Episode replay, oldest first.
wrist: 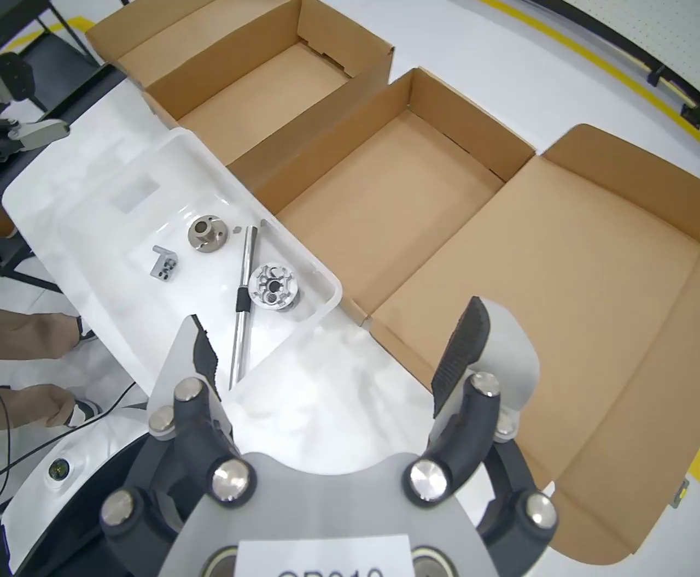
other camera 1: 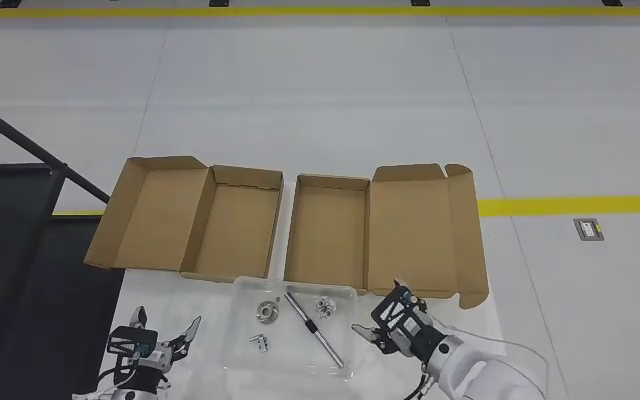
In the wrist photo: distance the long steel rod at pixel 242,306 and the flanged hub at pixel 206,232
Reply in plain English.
roughly 4.5 inches
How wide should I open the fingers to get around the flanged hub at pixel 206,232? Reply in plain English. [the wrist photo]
I'd estimate 2.2 inches.
